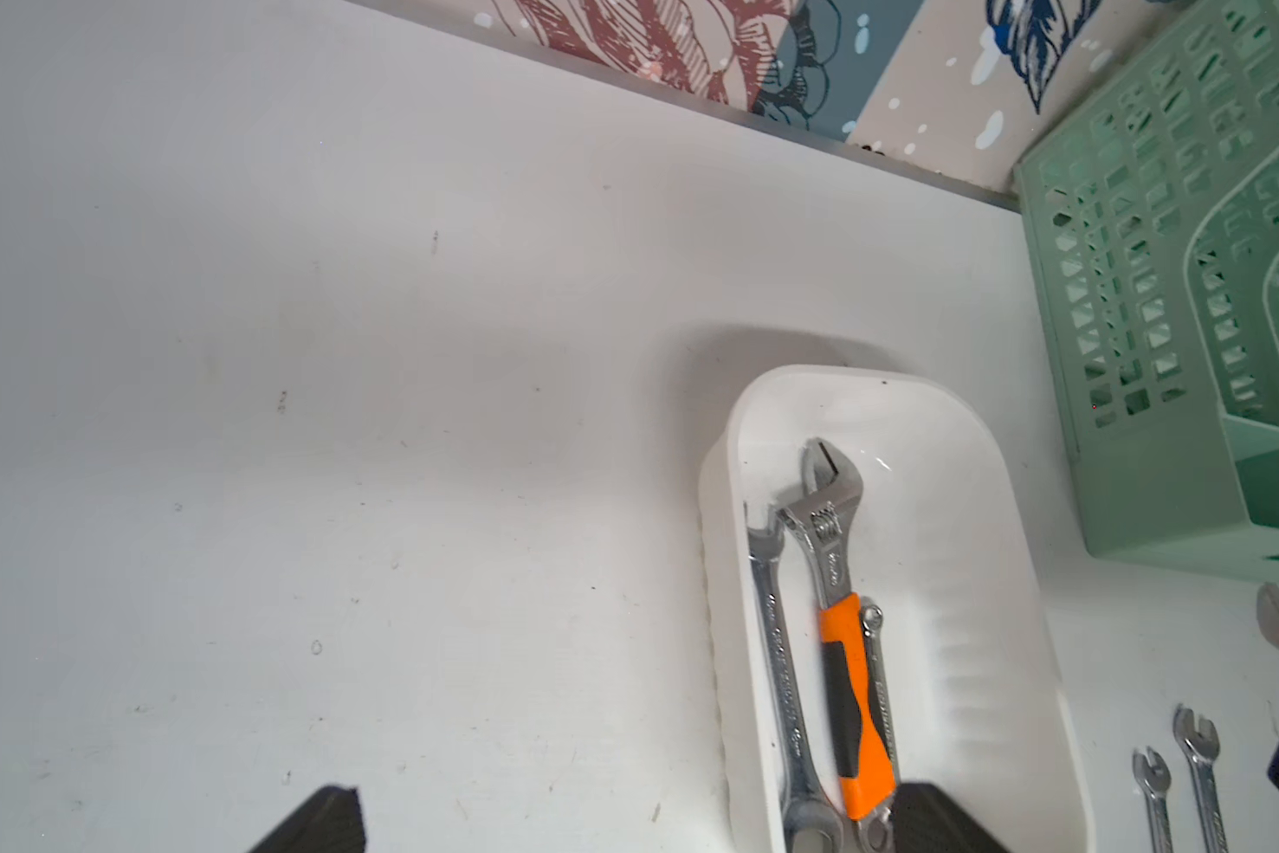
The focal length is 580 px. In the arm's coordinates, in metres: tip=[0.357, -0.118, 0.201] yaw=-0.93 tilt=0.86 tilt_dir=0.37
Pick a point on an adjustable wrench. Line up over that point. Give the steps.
Adjustable wrench: at (821, 519)
Spot straight below the gripper: (507, 740)
Gap right in the picture: about 0.172 m
Gap up in the picture: about 0.110 m
Picture right, in the arm's axes = (cos(yaw), sin(yaw)) = (cos(-0.93), sin(-0.93)) = (0.598, -0.802)
Picture up, in the arm's axes = (-sin(yaw), cos(yaw)) = (0.802, 0.598)
Move = gap right * picture right + gap up * picture up = 0.172 * (0.598, -0.802) + 0.110 * (0.802, 0.598) = (0.191, -0.072) m
Goal = tip + move = (0.357, -0.118) + (0.191, -0.072) = (0.548, -0.190) m
Distance to move = sqrt(0.191^2 + (-0.072)^2) = 0.204 m
Lined up to begin with (within 0.02 m)? 0.204 >= 0.02, so no
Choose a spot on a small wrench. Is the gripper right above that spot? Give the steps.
Small wrench: at (1150, 764)
Spot straight below the gripper: (507, 740)
Gap right in the picture: about 0.400 m
Gap up in the picture: about -0.020 m
Picture right, in the arm's axes = (cos(yaw), sin(yaw)) = (cos(-0.93), sin(-0.93)) = (0.598, -0.802)
Picture up, in the arm's axes = (-sin(yaw), cos(yaw)) = (0.802, 0.598)
Move = gap right * picture right + gap up * picture up = 0.400 * (0.598, -0.802) + (-0.020) * (0.802, 0.598) = (0.223, -0.333) m
Goal = tip + move = (0.357, -0.118) + (0.223, -0.333) = (0.580, -0.451) m
Distance to move = sqrt(0.223^2 + (-0.333)^2) = 0.401 m
Lined up (within 0.02 m)? 0.401 >= 0.02, so no
